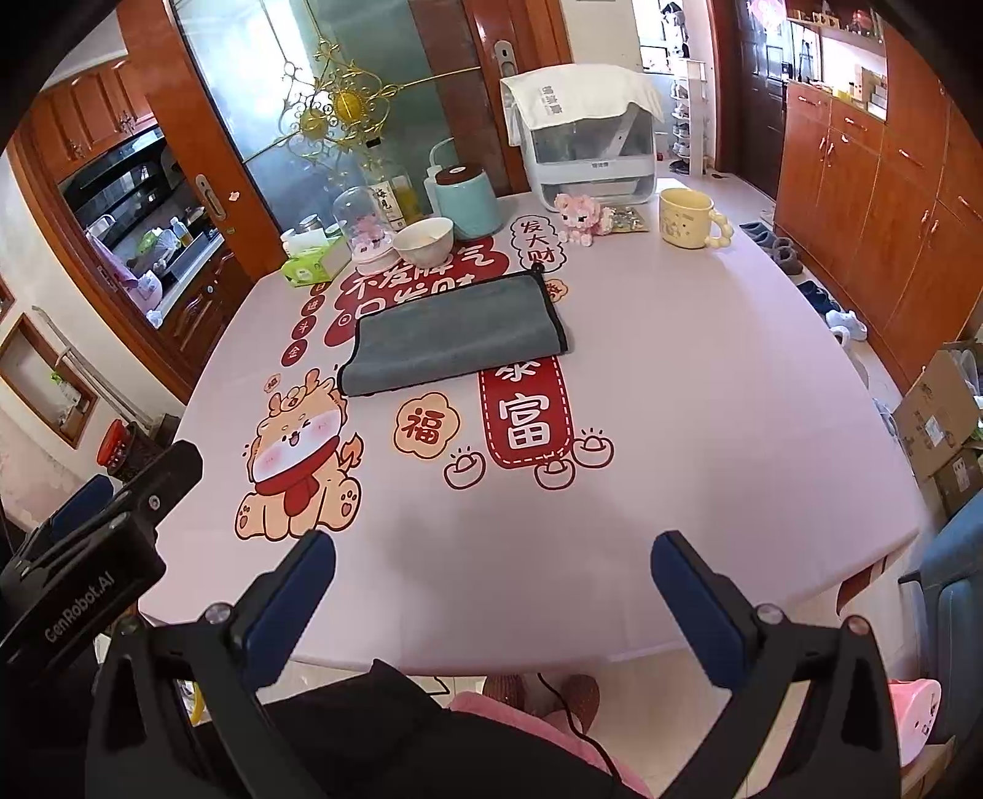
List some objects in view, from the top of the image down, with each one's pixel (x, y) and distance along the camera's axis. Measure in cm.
- clear plastic storage box: [607, 160]; 54.4 cm
- glass bottle: [389, 182]; 65.4 cm
- yellow mug: [686, 215]; 46.7 cm
- pink toy figurine: [583, 217]; 54.1 cm
- white bowl: [426, 243]; 62.1 cm
- green tissue pack: [322, 263]; 66.3 cm
- gray folded cloth: [506, 319]; 47.7 cm

